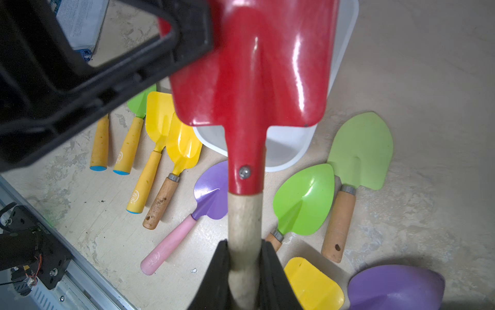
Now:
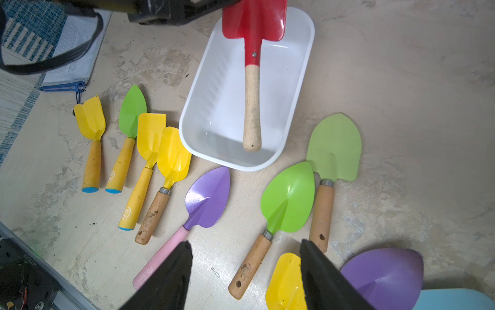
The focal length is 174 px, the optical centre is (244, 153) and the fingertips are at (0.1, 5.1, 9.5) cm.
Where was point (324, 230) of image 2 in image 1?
[340, 240]
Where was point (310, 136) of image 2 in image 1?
[335, 134]
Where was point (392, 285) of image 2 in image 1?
[406, 302]
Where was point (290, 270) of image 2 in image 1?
[298, 273]
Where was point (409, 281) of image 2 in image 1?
[426, 302]
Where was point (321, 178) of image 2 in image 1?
[342, 182]
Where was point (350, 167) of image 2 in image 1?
[376, 174]
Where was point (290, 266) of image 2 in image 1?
[299, 269]
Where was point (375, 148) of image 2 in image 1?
[407, 156]
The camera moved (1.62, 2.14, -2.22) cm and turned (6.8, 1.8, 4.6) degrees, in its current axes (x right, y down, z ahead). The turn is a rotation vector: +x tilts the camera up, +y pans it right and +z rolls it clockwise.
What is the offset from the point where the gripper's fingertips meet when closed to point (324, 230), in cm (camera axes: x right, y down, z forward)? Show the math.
Same point in image 1: (340, 240)
Lens distortion: small
Without the rotation = (340, 240) rotated by (-6.8, -1.8, -4.6) degrees = (347, 257)
Disparity in y = 257 - 230 = 27 px
Pixels from centre = 257 - 153 = 104 px
Depth = (focal length · move down - pixels from centre · move ahead) / disparity = (174 · 2.14 - 104 · (-2.22)) / 27 = (372.36 - (-230.88)) / 27 = 603.24 / 27 = 22.3 cm
Right of the camera ≈ 10.2 cm
Down from the camera ≈ 9.2 cm
From the fingertips = (right, down, depth) - fingertips = (10.2, 9.2, 22.3) - (0.1, 5.1, 9.5) = (10.1, 4.1, 12.8) cm
Would closing now pinch that exact spot? no
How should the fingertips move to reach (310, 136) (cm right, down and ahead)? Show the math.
Same point in image 1: (335, 134)
Lens distortion: small
Without the rotation = (335, 134) rotated by (-6.8, -1.8, -4.6) degrees = (326, 148)
Disparity in x = 326 - 310 = 16 px
Pixels from centre = 326 - 244 = 82 px
Depth = (focal length · move right - pixels from centre · move ahead) / disparity = (174 · 1.62 - 82 · (-2.22)) / 16 = (281.88 - (-182.04)) / 16 = 463.92 / 16 = 29.0 cm
Right of the camera ≈ 11.1 cm
Down from the camera ≈ -2.7 cm
From the fingertips = (right, down, depth) - fingertips = (11.1, -2.7, 29.0) - (0.1, 5.1, 9.5) = (11.0, -7.8, 19.5) cm
Would closing now pinch that exact spot? no
